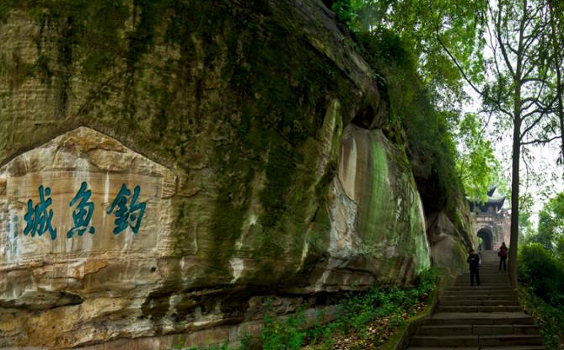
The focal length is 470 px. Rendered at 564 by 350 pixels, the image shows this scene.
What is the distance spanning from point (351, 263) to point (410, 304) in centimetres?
157

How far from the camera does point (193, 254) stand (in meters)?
6.31

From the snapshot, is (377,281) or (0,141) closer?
(0,141)

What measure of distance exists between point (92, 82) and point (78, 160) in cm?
104

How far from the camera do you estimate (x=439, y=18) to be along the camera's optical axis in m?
12.4

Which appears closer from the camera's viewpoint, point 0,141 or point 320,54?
point 0,141

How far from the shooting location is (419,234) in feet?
39.0

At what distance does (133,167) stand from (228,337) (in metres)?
2.78

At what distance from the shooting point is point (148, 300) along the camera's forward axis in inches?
246

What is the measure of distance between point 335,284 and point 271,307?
1.59 metres

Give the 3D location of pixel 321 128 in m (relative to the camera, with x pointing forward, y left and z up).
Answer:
(7.53, -0.64, 0.76)

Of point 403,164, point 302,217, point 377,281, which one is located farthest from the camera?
point 403,164

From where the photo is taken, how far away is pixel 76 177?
6.08 metres

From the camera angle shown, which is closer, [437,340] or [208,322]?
[208,322]

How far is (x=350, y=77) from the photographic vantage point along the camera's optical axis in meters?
8.30

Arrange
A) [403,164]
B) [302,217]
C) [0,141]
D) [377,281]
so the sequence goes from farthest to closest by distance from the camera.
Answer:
[403,164]
[377,281]
[302,217]
[0,141]

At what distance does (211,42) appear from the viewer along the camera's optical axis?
262 inches

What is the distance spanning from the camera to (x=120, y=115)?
6.28 meters

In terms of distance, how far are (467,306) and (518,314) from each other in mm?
993

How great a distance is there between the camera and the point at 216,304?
6.75 metres

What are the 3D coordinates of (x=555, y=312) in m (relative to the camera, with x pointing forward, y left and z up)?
(12.18, -7.29, -3.67)

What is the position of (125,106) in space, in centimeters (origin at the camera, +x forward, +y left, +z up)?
(631, 210, 92)

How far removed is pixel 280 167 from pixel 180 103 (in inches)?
66.6
